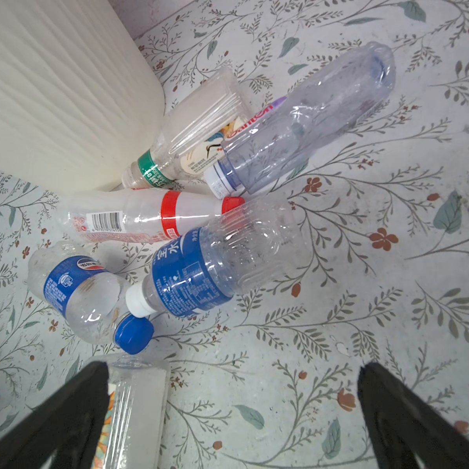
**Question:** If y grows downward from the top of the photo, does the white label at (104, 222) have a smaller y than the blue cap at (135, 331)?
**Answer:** yes

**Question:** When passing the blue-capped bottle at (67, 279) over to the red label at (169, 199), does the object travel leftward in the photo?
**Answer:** no

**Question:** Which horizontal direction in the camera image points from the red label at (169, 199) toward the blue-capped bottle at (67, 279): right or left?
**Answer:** left

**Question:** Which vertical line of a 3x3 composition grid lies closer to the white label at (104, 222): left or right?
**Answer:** left

